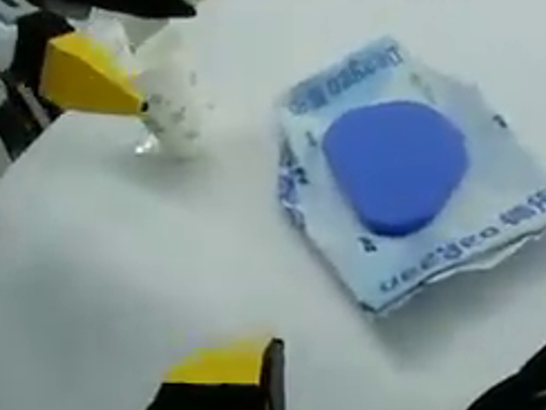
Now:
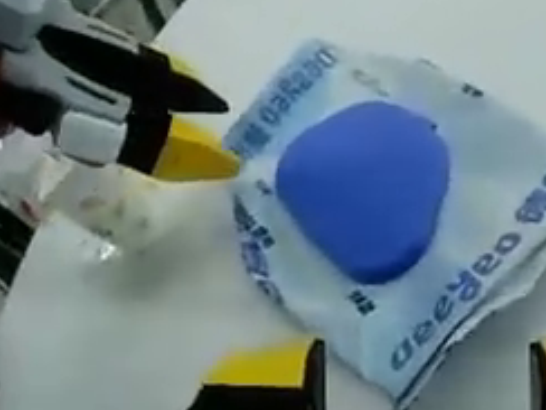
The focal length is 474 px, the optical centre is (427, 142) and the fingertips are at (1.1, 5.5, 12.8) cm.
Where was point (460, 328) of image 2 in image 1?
[437, 275]
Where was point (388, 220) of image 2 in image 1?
[405, 194]
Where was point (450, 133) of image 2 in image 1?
[473, 146]
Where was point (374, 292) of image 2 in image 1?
[379, 240]
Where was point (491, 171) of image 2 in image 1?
[493, 182]
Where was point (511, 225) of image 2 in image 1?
[494, 222]
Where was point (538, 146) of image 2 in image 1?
[533, 175]
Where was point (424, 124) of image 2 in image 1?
[455, 133]
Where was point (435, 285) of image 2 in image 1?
[426, 247]
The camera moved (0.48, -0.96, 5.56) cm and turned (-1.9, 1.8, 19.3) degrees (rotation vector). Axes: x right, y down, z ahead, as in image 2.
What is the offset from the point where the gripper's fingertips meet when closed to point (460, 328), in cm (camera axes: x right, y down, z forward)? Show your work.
Match in image 1: (437, 275)
Lens distortion: small
With the camera's turn undone = (437, 275) rotated by (1.9, -1.8, -19.3) degrees = (463, 250)
Disparity in y = 250 − 328 = -78 px
Pixels from centre = 250 − 142 = 108 px
Depth = (focal length × move down − pixels from centre × move ahead) / disparity = (474 × (-0.96) − 108 × 5.56) / (-78) = (-455.04 − 600.48) / (-78) = -1055.52 / (-78) = 13.5 cm
Right of the camera ≈ 1.0 cm
Down from the camera ≈ 5.7 cm
From the fingertips = (right, down, depth) − fingertips = (1.0, 5.7, 13.5) − (1.1, 5.5, 12.8) = (-0.1, 0.2, 0.7) cm
Between the fingers? maybe
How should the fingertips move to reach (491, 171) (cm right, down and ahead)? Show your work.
Match in image 1: (493, 182)
Lens distortion: small
With the camera's turn undone = (493, 182) rotated by (1.9, -1.8, -19.3) degrees = (485, 145)
Disparity in y = 145 − 171 = -26 px
Pixels from centre = 145 − 142 = 3 px
Depth = (focal length × move down − pixels from centre × move ahead) / disparity = (474 × (-0.96) − 3 × 5.56) / (-26) = (-455.04 − 16.68) / (-26) = -471.72 / (-26) = 18.1 cm
Right of the camera = (x − centre x) × depth / focal length = (491 − 427) × 18.1 / 474 = 2.4 cm
Down from the camera = (y − centre y) × depth / focal length = (171 − 142) × 18.1 / 474 = 1.1 cm
From the fingertips = (right, down, depth) − fingertips = (2.4, 1.1, 18.1) − (1.1, 5.5, 12.8) = (1.3, -4.4, 5.3) cm
Between the fingers? no
